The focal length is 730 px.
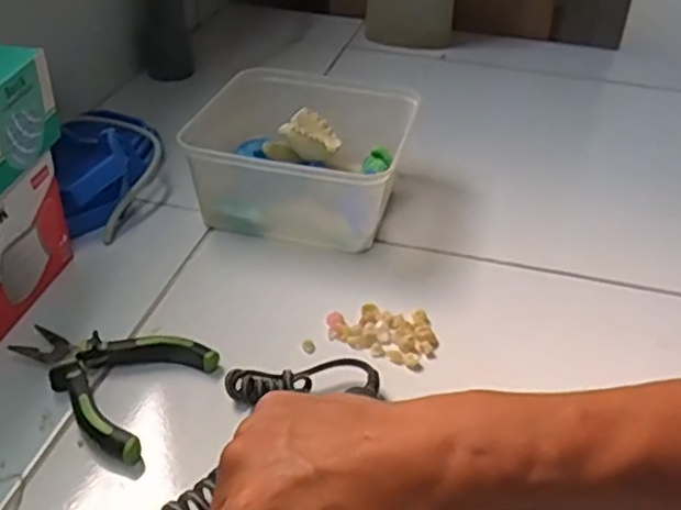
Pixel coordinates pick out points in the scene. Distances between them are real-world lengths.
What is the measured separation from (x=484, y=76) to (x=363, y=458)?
2.168ft

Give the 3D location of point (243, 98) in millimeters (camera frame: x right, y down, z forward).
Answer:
(-84, -135, 630)

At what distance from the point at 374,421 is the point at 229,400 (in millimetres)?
122

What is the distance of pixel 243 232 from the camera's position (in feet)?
1.798

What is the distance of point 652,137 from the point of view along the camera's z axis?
73.1 cm

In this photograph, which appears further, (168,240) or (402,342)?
(168,240)

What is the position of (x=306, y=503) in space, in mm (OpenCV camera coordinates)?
(-13, 96, 280)

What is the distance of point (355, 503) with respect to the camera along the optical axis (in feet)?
0.935

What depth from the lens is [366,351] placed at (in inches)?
17.87

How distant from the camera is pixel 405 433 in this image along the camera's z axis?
0.310m

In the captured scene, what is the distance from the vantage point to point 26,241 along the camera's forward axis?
458 mm

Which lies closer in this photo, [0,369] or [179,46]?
[0,369]

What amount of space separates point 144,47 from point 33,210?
0.350m

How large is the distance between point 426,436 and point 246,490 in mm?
79

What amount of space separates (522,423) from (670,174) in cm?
49.0

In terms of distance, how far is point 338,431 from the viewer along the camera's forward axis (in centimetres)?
31.1

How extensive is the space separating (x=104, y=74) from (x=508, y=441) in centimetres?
59.3

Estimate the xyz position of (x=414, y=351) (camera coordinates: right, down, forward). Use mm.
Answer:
(46, 60, 456)

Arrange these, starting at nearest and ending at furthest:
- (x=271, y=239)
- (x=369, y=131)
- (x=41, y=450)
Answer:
(x=41, y=450), (x=271, y=239), (x=369, y=131)

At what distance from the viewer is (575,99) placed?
82.4 centimetres

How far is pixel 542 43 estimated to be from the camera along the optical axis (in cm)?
90.2

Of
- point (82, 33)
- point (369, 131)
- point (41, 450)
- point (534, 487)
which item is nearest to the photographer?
point (534, 487)

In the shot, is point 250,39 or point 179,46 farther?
point 250,39
